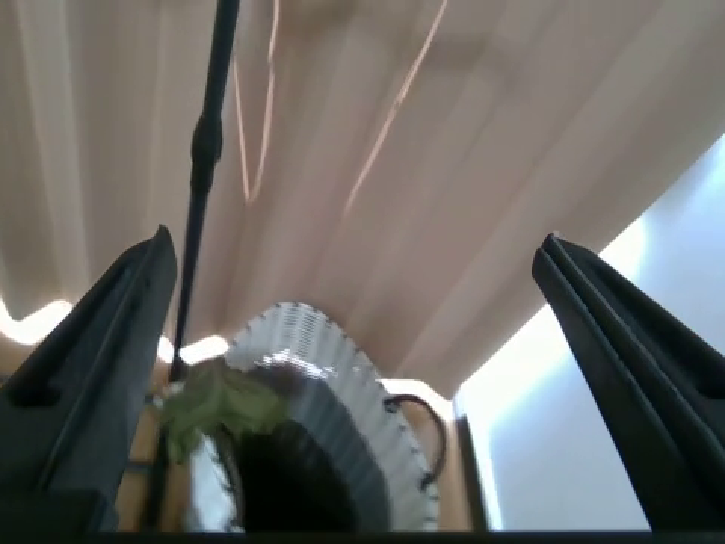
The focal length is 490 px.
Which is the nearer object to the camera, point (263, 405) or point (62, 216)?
point (263, 405)

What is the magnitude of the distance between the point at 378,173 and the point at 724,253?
0.63 metres

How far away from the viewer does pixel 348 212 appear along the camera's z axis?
1.12 metres

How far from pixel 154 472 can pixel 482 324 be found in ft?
2.92

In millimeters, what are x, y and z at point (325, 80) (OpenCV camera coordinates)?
(-68, -340, 866)

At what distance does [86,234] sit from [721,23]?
125.9 centimetres

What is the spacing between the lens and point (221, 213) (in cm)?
105.2

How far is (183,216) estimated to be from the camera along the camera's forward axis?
1.04 meters

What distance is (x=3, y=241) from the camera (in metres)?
1.04

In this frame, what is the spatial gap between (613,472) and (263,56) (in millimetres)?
992

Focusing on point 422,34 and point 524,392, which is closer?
point 422,34

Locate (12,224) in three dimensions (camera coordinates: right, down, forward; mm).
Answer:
(-771, -105, 1006)

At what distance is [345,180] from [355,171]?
0.03m

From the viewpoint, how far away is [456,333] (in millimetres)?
1403

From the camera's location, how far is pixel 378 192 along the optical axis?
3.562 feet

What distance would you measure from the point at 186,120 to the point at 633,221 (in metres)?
0.89

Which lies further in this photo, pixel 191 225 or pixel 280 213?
pixel 280 213

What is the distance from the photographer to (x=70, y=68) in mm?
766

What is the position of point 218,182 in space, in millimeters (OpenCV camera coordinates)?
(-299, -185, 986)

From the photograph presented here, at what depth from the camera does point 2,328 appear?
1122 millimetres

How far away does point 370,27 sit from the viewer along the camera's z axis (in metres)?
0.81
